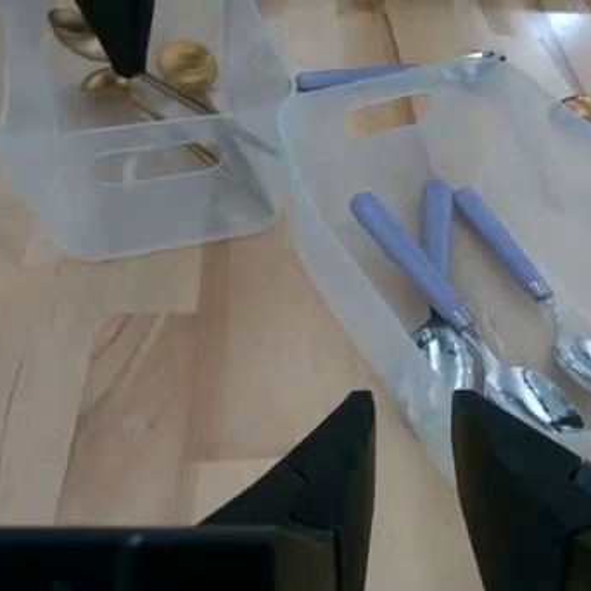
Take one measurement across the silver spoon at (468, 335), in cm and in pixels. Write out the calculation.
Real size ≈ 15.7 cm
Edge pixels: (353, 214), (559, 431)
Size in pixels = √((559 - 353)² + (431 - 214)²) = 299 px
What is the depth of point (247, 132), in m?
0.265
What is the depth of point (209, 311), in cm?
28.7
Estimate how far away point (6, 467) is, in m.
0.227
